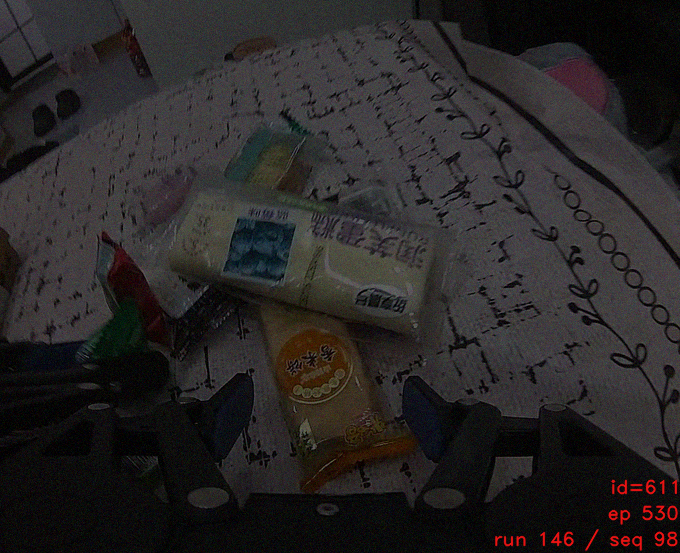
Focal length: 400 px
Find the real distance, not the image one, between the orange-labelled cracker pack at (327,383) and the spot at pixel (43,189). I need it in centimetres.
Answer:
35.4
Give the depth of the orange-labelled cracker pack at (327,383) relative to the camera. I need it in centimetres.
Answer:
15.3
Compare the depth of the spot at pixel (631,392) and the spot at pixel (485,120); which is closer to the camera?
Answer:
spot at pixel (631,392)
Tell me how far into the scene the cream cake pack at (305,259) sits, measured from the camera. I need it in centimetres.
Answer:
15.8
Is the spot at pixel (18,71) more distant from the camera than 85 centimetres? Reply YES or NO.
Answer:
YES
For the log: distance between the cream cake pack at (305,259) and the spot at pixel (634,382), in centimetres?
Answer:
14.7
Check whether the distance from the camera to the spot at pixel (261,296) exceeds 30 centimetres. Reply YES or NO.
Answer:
NO
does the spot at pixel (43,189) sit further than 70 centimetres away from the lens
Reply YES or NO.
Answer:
NO
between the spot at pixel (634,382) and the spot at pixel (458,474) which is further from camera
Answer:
spot at pixel (634,382)
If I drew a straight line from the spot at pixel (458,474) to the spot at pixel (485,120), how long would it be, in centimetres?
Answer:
21.5
